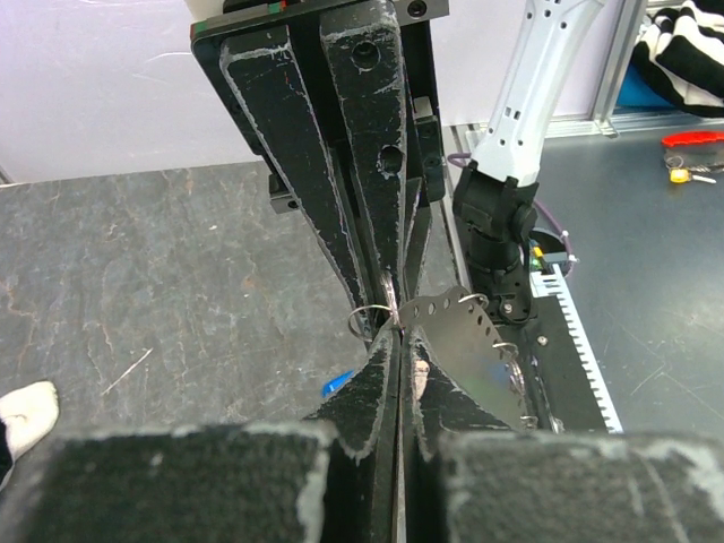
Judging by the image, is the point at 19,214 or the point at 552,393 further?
the point at 19,214

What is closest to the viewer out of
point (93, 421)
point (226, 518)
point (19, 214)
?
point (226, 518)

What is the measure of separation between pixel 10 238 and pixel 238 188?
324 millimetres

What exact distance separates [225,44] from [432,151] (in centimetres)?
8.5

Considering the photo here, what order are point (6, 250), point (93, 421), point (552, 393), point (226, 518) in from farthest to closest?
1. point (6, 250)
2. point (93, 421)
3. point (552, 393)
4. point (226, 518)

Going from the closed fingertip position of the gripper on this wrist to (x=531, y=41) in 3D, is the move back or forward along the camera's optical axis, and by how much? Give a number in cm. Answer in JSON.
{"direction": "forward", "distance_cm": 28.6}

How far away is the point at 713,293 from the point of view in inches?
21.75

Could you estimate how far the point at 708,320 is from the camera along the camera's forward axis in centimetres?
52.9

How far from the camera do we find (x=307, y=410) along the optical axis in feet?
1.702

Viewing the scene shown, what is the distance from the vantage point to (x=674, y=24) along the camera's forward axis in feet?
2.369

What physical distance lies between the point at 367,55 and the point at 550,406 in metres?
0.444

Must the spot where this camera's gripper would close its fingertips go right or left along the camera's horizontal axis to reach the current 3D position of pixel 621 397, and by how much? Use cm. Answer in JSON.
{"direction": "right", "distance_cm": 25.8}

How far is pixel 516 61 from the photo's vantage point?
1.487 ft

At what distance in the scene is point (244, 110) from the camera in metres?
0.149

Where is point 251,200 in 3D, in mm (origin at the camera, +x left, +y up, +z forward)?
(162, 105, 749)

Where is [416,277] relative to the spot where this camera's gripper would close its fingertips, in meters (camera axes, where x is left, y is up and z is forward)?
(-0.011, 0.016, 0.051)

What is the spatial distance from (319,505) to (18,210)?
0.914m

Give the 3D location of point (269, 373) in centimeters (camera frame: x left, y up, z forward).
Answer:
(10.0, -11.3, 55.2)

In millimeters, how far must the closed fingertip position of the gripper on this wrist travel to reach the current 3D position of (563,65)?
392

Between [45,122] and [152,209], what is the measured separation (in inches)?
8.94

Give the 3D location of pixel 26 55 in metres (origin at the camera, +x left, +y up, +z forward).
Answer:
(0.464, 0.300, 0.723)

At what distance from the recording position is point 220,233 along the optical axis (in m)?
0.708

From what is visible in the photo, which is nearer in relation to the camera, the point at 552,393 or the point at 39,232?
the point at 552,393

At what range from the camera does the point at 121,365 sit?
0.580 m

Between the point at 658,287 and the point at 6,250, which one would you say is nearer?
the point at 658,287

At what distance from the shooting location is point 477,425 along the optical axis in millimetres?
74

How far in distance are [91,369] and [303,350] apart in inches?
9.51
